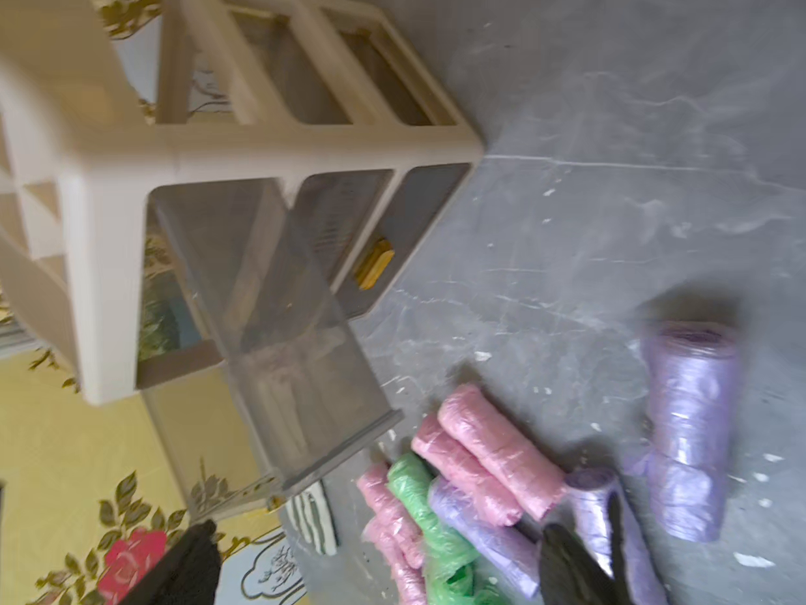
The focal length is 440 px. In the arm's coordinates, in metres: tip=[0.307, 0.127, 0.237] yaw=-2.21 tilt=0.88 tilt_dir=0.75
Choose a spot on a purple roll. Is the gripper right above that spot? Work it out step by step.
Purple roll: at (689, 350)
Going straight down, the gripper lands at: (706, 306)
Error right in the picture ~ 0.005 m, ignoring height (the point only appears left of the landing spot because of the viewpoint)
Error up in the picture ~ -0.012 m
Picture right, in the arm's axes = (cos(yaw), sin(yaw)) = (cos(-2.21), sin(-2.21)) = (-0.597, -0.803)
Picture up, in the arm's axes = (-sin(yaw), cos(yaw)) = (0.803, -0.597)
Move = error right * picture right + error up * picture up = 0.005 * (-0.597, -0.803) + (-0.012) * (0.803, -0.597) = (-0.013, 0.003) m
Target = tip + move = (0.307, 0.127) + (-0.013, 0.003) = (0.294, 0.130) m
Length of the move = sqrt((-0.013)**2 + 0.003**2) = 0.013 m
Lined up (within 0.02 m)? 0.013 < 0.02, so yes
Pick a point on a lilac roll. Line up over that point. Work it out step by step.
Lilac roll: at (590, 483)
Going straight down, the gripper lands at: (706, 306)
Error right in the picture ~ -0.033 m
Error up in the picture ~ -0.119 m
Picture right, in the arm's axes = (cos(yaw), sin(yaw)) = (cos(-2.21), sin(-2.21)) = (-0.597, -0.803)
Picture up, in the arm's axes = (-sin(yaw), cos(yaw)) = (0.803, -0.597)
Move = error right * picture right + error up * picture up = -0.033 * (-0.597, -0.803) + (-0.119) * (0.803, -0.597) = (-0.076, 0.098) m
Target = tip + move = (0.307, 0.127) + (-0.076, 0.098) = (0.231, 0.225) m
Length of the move = sqrt((-0.076)**2 + 0.098**2) = 0.124 m
Already lined up (within 0.02 m)? 0.124 >= 0.02, so no
